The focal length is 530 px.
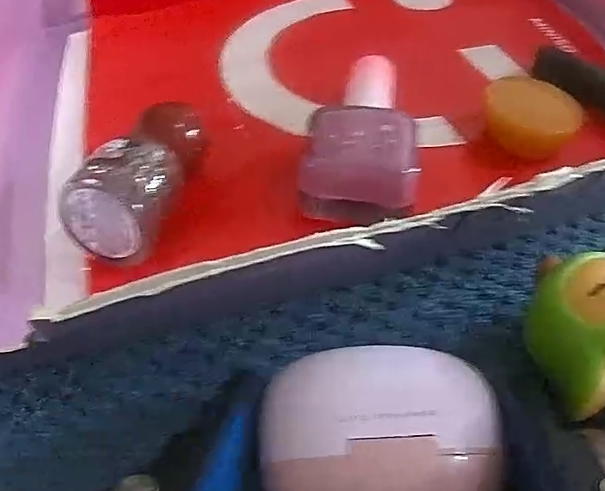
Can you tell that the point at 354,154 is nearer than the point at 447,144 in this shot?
Yes

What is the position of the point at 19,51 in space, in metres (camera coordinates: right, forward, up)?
(-0.134, 0.210, 0.088)

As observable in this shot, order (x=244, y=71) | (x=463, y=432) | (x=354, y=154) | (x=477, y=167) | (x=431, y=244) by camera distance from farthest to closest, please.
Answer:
(x=244, y=71) → (x=477, y=167) → (x=354, y=154) → (x=431, y=244) → (x=463, y=432)

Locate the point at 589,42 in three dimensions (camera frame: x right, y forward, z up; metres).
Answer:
(0.150, 0.240, 0.111)

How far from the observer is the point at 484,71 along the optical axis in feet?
0.722

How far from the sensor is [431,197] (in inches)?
6.58

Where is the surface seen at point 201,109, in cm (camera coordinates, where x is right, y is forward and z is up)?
(-4.0, 20.2, 5.3)

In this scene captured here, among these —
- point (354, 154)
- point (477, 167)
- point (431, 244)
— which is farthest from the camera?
point (477, 167)

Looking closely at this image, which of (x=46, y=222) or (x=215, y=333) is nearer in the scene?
(x=215, y=333)

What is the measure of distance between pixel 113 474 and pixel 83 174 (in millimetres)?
77

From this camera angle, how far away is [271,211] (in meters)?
0.166

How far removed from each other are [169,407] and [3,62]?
0.159 meters

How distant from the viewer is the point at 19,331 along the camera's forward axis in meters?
0.139

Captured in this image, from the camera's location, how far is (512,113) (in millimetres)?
172

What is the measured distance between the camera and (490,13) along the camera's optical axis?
0.257 m

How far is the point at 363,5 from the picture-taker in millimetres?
262

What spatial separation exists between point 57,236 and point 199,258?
2.06 inches

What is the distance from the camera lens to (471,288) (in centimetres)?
14.5

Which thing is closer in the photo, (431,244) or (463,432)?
(463,432)

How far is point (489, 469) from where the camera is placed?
3.69 inches

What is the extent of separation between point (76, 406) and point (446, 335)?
0.325 ft

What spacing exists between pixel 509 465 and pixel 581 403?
0.070 ft

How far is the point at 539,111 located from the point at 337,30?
112mm
